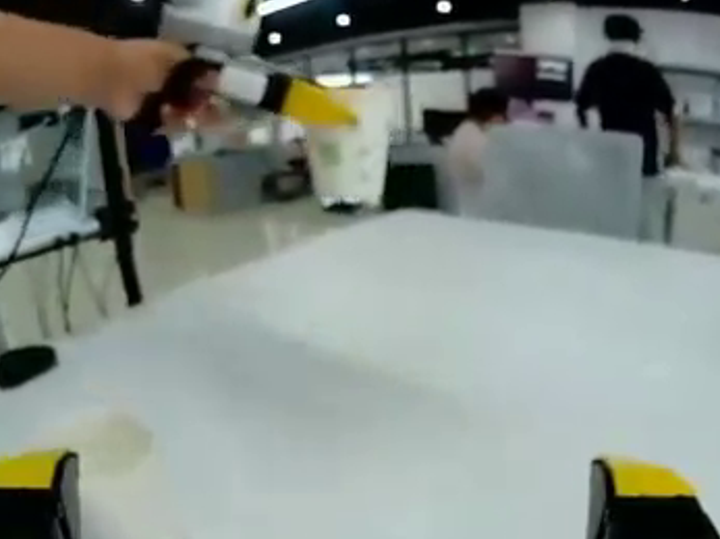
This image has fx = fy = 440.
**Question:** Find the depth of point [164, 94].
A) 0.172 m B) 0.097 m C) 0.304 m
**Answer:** C)

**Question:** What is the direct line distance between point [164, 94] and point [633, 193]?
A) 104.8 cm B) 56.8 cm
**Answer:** A)

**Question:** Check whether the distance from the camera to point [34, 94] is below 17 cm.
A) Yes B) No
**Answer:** B)

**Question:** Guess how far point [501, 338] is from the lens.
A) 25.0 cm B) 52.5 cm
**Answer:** B)

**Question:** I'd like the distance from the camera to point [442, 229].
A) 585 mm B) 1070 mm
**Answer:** B)

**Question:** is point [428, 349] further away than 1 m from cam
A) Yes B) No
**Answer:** B)

